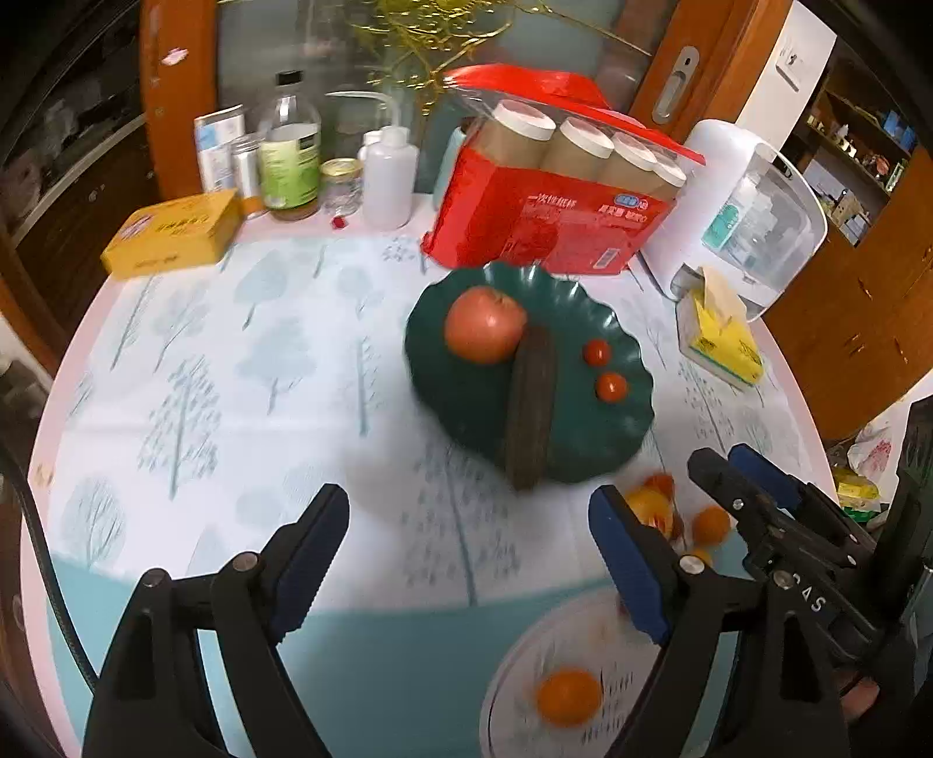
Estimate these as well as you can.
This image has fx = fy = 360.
From the image, the width of the dark cucumber seen at (531, 409) is estimated at 3.1 cm.
Measured in 3D, the distance from the yellow box seen at (175, 234) to the dark green scalloped plate seen at (618, 409) is 51.8 cm.
From where the picture was taken, the dark cucumber seen at (531, 409) is about 23.8 cm away.
The image puts the red apple seen at (486, 326) at a depth of 27.8 cm.
